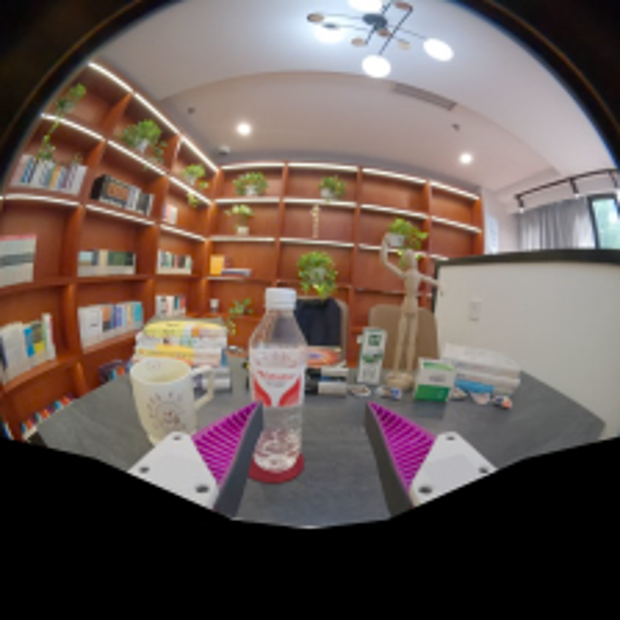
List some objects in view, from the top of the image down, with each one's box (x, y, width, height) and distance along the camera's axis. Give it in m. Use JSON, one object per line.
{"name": "green potted plant", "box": [183, 163, 22, 22], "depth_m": 1.857}
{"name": "green potted plant", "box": [232, 172, 36, 25], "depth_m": 2.237}
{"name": "green potted plant", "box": [318, 174, 28, 28], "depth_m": 2.225}
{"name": "green potted plant", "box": [224, 205, 31, 30], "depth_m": 2.351}
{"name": "green potted plant", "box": [388, 219, 41, 49], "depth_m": 2.212}
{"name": "wooden mannequin figure", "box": [379, 235, 64, 155], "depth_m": 0.541}
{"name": "green potted plant", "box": [296, 252, 42, 47], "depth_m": 2.285}
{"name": "clear plastic water bottle", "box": [249, 288, 58, 185], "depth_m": 0.231}
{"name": "chair", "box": [296, 296, 53, 64], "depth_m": 1.155}
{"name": "green potted plant", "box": [227, 299, 28, 36], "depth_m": 2.564}
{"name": "chair", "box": [368, 304, 72, 67], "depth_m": 1.149}
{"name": "green and white box", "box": [357, 327, 31, 58], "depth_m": 0.543}
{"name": "white mug", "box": [130, 357, 83, 89], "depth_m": 0.228}
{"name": "green and white box", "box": [412, 357, 45, 44], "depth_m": 0.457}
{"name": "red round coaster", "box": [249, 454, 55, 30], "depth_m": 0.246}

